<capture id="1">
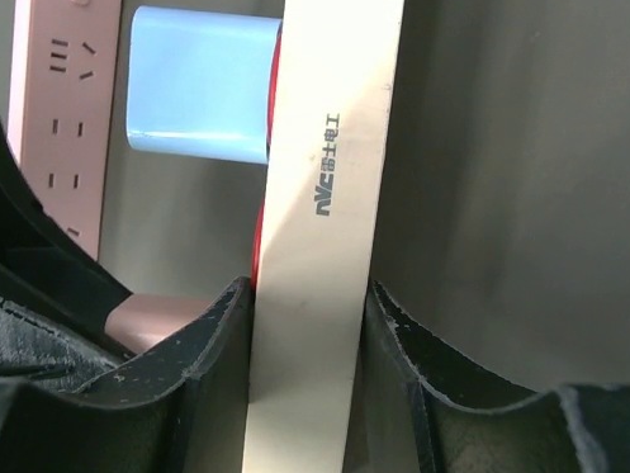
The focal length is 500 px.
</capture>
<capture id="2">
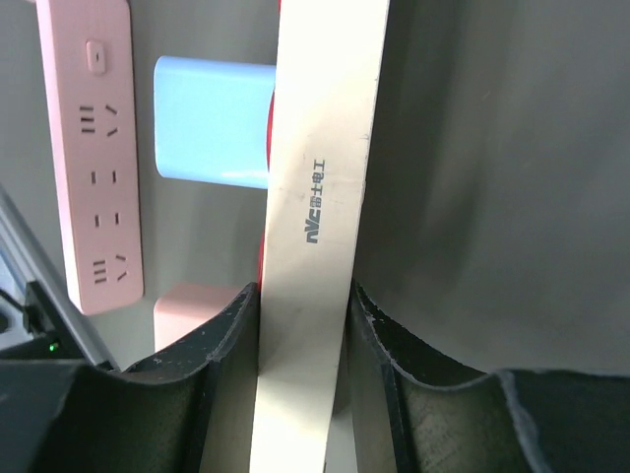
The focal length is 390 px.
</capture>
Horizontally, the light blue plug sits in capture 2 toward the left.
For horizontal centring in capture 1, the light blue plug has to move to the right.
